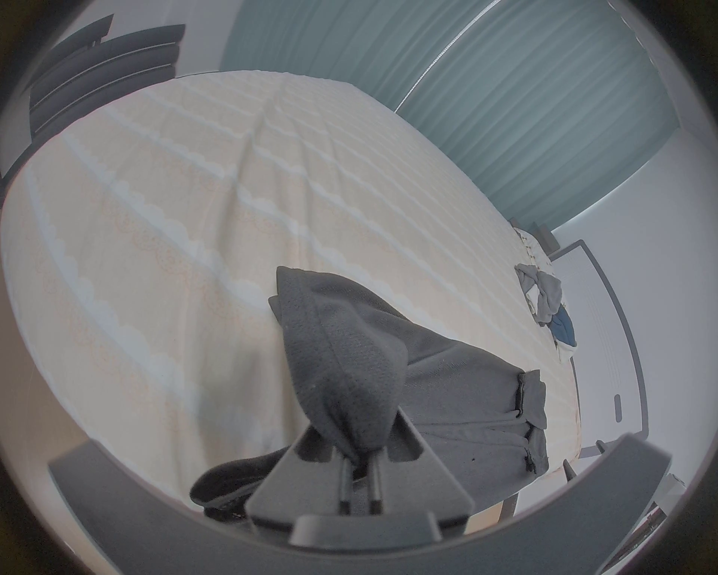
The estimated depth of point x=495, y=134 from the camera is 960 mm.
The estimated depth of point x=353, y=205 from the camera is 230 mm.
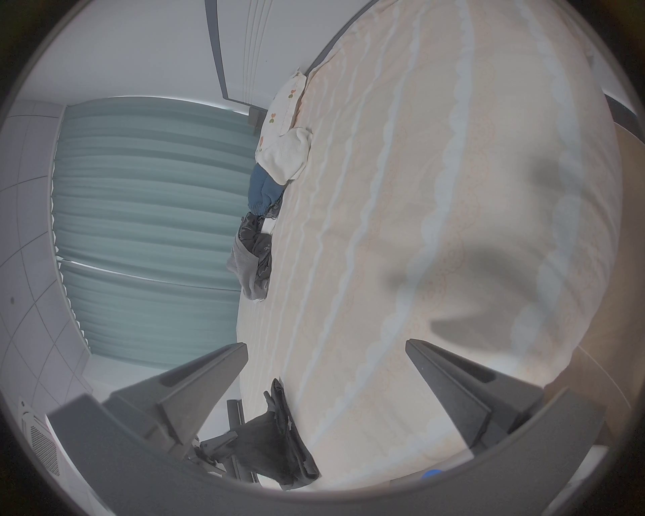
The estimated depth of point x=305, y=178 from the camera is 346 mm.
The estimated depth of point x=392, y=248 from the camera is 137 mm.
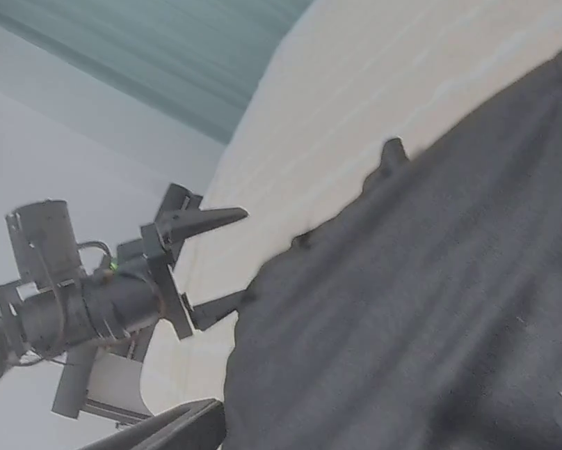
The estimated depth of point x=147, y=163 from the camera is 2533 mm.
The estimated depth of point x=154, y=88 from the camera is 2411 mm.
